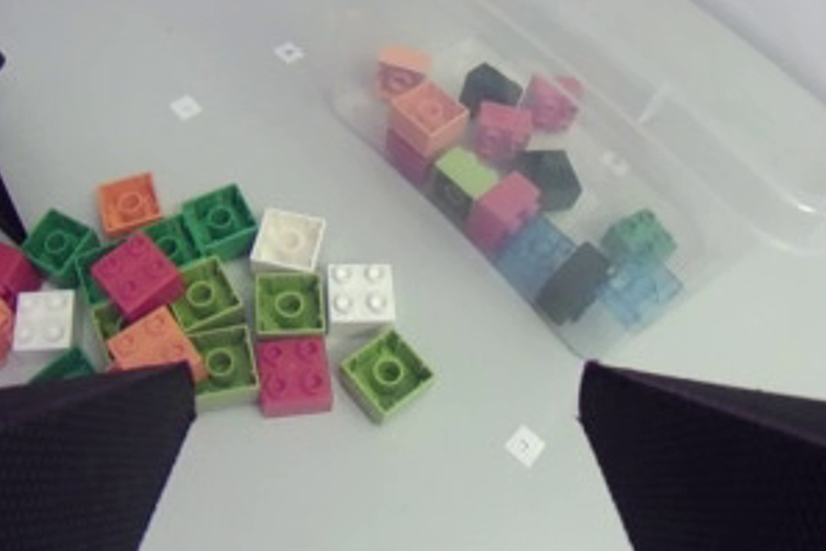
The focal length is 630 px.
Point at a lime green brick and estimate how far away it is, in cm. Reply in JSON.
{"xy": [385, 374], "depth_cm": 28.7}
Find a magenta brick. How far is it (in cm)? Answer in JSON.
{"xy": [293, 357], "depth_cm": 27.8}
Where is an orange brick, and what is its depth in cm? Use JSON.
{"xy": [151, 343], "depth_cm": 24.8}
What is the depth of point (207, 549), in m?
0.24
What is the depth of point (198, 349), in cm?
27.9
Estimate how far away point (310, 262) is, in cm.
30.9
